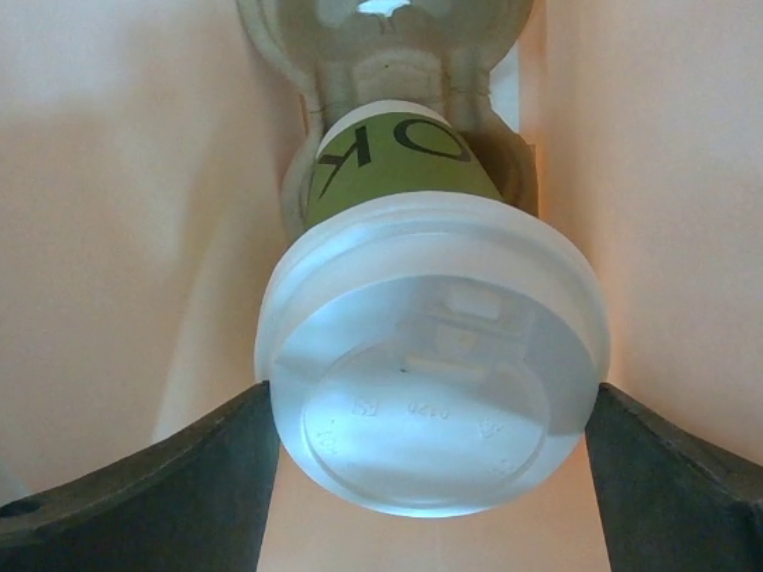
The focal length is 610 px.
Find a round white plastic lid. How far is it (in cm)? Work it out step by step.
Position in the image: (435, 338)
Opposite edges: (255, 354), (608, 354)
Span in pixels = 608 − 255 = 353 px
True span ≈ 7.9 cm
Distance = focal length × true span ÷ span in pixels = 610 × 7.9 ÷ 353 = 13.7 cm
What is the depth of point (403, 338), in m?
0.130
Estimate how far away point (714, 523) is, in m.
0.079
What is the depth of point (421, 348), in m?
0.130
